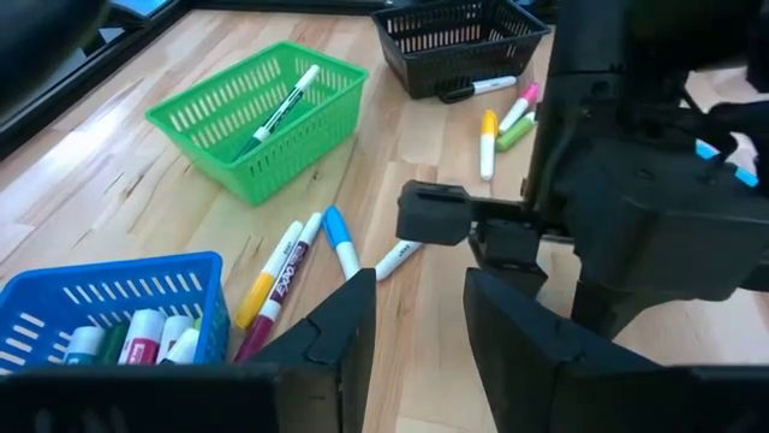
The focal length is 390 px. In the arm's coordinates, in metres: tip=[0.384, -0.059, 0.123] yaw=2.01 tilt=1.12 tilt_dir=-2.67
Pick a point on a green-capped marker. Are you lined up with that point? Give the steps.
Green-capped marker: pixel (524, 125)
Going straight down, the gripper lands at: (424, 430)
Gap right in the image ~ 0.105 m
Gap up in the image ~ 0.243 m
Image right, in the arm's axes = (cos(yaw), sin(yaw)) = (cos(2.01), sin(2.01)) = (-0.425, 0.905)
Image up, in the arm's axes = (-sin(yaw), cos(yaw)) = (-0.905, -0.425)
Move = gap right * image right + gap up * image up = 0.105 * (-0.425, 0.905) + 0.243 * (-0.905, -0.425) = (-0.265, -0.008) m
Target = tip + move = (0.384, -0.059) + (-0.265, -0.008) = (0.119, -0.067) m
Length of the move = sqrt((-0.265)**2 + (-0.008)**2) = 0.265 m
Lined up (within 0.02 m)? 0.265 >= 0.02, so no
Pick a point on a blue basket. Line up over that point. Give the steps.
Blue basket: pixel (57, 300)
Going straight down, the gripper lands at: (424, 430)
Gap right in the image ~ -0.202 m
Gap up in the image ~ 0.055 m
Image right, in the arm's axes = (cos(yaw), sin(yaw)) = (cos(2.01), sin(2.01)) = (-0.425, 0.905)
Image up, in the arm's axes = (-sin(yaw), cos(yaw)) = (-0.905, -0.425)
Move = gap right * image right + gap up * image up = -0.202 * (-0.425, 0.905) + 0.055 * (-0.905, -0.425) = (0.036, -0.206) m
Target = tip + move = (0.384, -0.059) + (0.036, -0.206) = (0.420, -0.265) m
Length of the move = sqrt(0.036**2 + (-0.206)**2) = 0.209 m
Lined up to begin with (within 0.02 m)? 0.209 >= 0.02, so no
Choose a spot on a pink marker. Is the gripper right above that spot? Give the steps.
Pink marker: pixel (526, 100)
Going straight down, the gripper lands at: (424, 430)
Gap right in the image ~ 0.116 m
Gap up in the image ~ 0.279 m
Image right, in the arm's axes = (cos(yaw), sin(yaw)) = (cos(2.01), sin(2.01)) = (-0.425, 0.905)
Image up, in the arm's axes = (-sin(yaw), cos(yaw)) = (-0.905, -0.425)
Move = gap right * image right + gap up * image up = 0.116 * (-0.425, 0.905) + 0.279 * (-0.905, -0.425) = (-0.302, -0.014) m
Target = tip + move = (0.384, -0.059) + (-0.302, -0.014) = (0.082, -0.073) m
Length of the move = sqrt((-0.302)**2 + (-0.014)**2) = 0.302 m
Lined up (within 0.02 m)? 0.302 >= 0.02, so no
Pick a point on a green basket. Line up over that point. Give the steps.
Green basket: pixel (214, 114)
Going straight down, the gripper lands at: (424, 430)
Gap right in the image ~ -0.171 m
Gap up in the image ~ 0.244 m
Image right, in the arm's axes = (cos(yaw), sin(yaw)) = (cos(2.01), sin(2.01)) = (-0.425, 0.905)
Image up, in the arm's axes = (-sin(yaw), cos(yaw)) = (-0.905, -0.425)
Move = gap right * image right + gap up * image up = -0.171 * (-0.425, 0.905) + 0.244 * (-0.905, -0.425) = (-0.148, -0.258) m
Target = tip + move = (0.384, -0.059) + (-0.148, -0.258) = (0.236, -0.317) m
Length of the move = sqrt((-0.148)**2 + (-0.258)**2) = 0.297 m
Lined up to begin with (within 0.02 m)? 0.297 >= 0.02, so no
